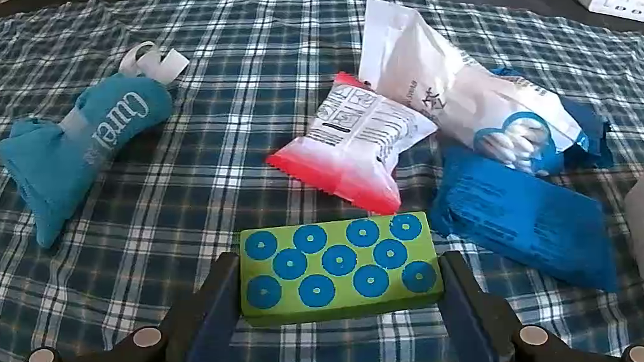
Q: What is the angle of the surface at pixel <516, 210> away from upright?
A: approx. 82°
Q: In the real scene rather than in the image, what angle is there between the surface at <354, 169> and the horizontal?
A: approx. 44°
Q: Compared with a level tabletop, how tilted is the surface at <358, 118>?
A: approx. 10°
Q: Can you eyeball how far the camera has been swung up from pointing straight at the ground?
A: approx. 38°
